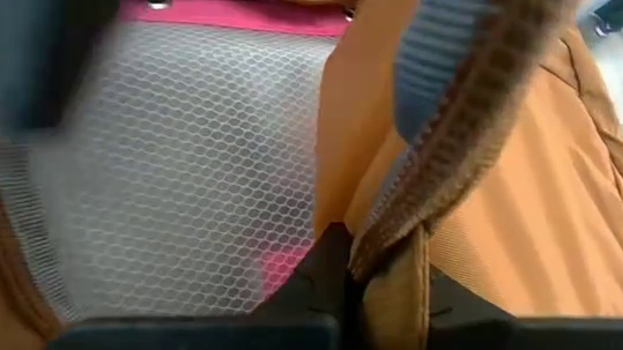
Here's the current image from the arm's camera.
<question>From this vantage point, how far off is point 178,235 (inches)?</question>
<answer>About 5.3 inches from the camera.</answer>
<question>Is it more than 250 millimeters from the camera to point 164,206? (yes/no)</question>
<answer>no</answer>
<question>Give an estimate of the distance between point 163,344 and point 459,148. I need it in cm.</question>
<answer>It comes to 5.2 centimeters.</answer>
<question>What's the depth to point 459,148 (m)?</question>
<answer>It's about 0.063 meters away.</answer>
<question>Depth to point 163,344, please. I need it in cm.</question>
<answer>Close to 3.4 centimeters.</answer>
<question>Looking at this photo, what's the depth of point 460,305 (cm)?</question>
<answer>6.1 centimeters.</answer>
